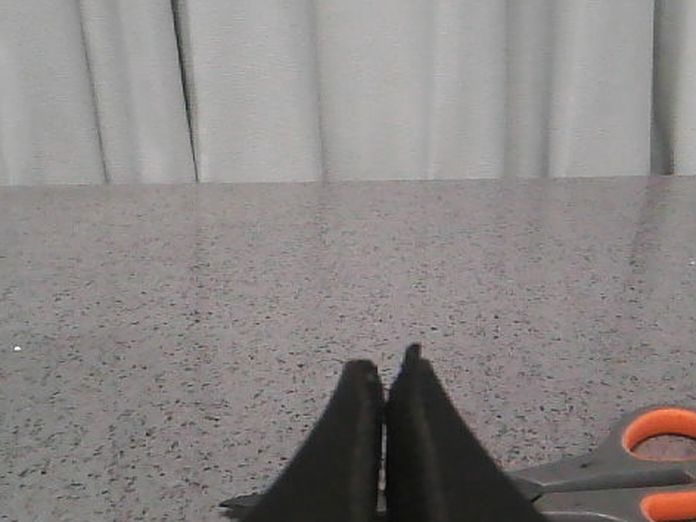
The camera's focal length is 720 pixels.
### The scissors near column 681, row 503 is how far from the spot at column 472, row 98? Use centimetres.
40.2cm

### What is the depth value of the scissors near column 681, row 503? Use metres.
0.243m

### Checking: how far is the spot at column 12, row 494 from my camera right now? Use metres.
0.265m

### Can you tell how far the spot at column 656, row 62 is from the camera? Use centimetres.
62.2cm

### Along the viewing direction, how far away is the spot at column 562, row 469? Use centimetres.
25.7cm

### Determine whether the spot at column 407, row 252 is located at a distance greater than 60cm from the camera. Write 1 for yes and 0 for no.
0

